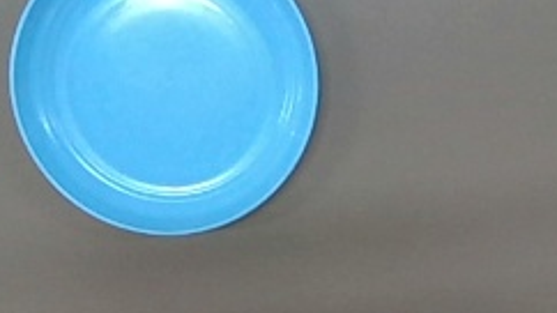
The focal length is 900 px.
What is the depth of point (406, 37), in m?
0.591
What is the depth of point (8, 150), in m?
0.604
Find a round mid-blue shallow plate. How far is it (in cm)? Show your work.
Position in the image: (164, 77)
Edges: (10, 80), (316, 80)
Size in pixels = 316 - 10 = 306 px
Real size ~ 19.7 cm
Depth = focal length * real size / size in pixels = 900 * 19.7 / 306 = 57.9 cm
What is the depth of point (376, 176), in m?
0.609
